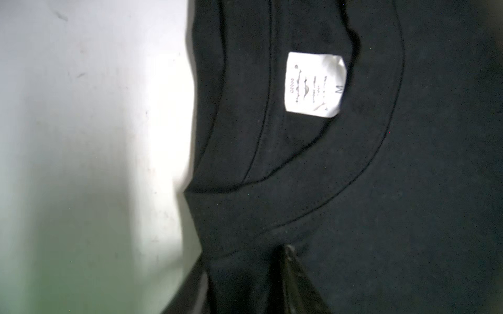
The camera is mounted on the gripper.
Where in the image do you see a label, and how far from the camera (in centimeters)? Not visible? Then just say "missing". Answer: (315, 84), 8.9 cm
